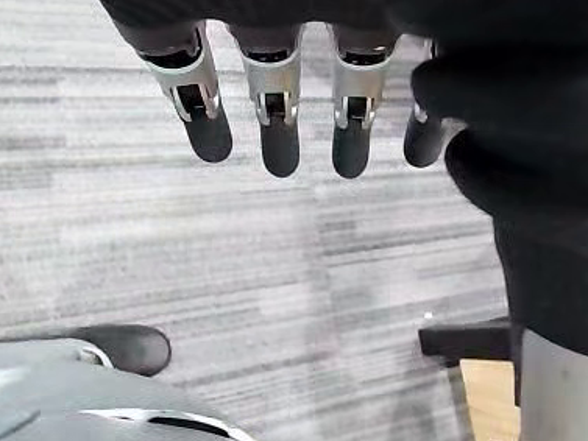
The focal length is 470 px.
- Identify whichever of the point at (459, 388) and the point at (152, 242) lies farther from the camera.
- The point at (459, 388)
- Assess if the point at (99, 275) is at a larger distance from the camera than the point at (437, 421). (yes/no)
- No
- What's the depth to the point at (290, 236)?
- 26 in
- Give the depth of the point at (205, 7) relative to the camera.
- 3 in
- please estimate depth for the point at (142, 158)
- 25 in
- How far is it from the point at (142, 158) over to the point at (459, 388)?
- 22 in
